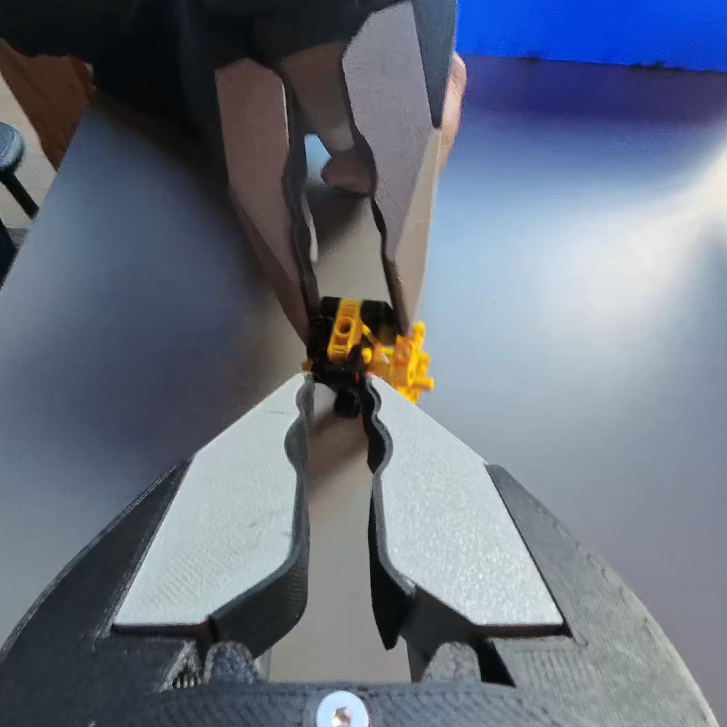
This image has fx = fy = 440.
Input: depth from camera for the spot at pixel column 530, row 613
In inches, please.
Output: around 2.5 in
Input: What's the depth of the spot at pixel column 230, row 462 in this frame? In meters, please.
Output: around 0.092 m
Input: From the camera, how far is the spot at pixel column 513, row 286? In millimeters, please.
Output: around 244 mm
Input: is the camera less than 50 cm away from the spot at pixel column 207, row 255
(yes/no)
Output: yes
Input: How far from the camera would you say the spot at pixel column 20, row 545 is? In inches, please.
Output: around 6.1 in
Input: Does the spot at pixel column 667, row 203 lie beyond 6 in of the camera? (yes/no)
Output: yes
